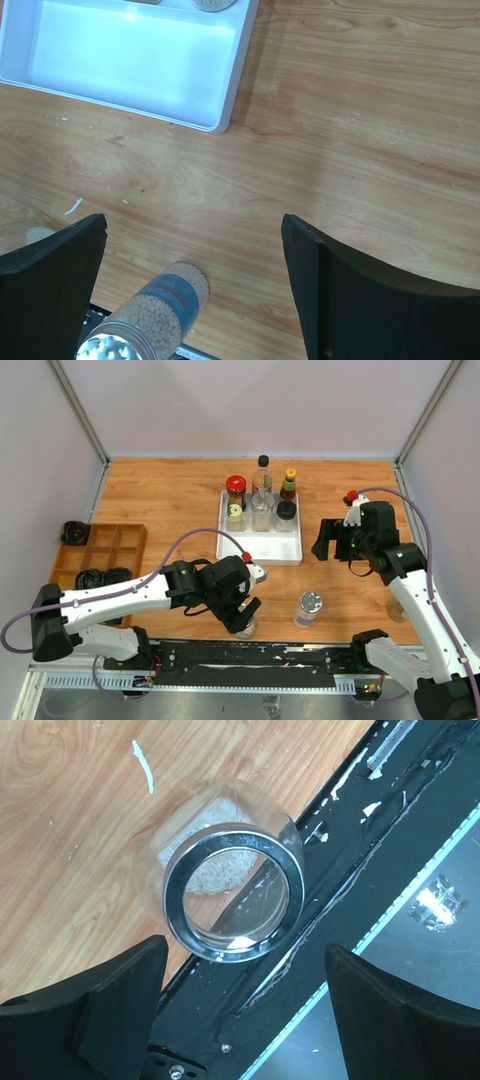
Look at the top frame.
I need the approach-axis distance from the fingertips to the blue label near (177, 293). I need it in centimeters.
2.6 centimeters
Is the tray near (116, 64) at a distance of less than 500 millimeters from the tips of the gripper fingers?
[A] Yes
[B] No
[A]
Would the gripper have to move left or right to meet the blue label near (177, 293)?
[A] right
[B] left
[B]
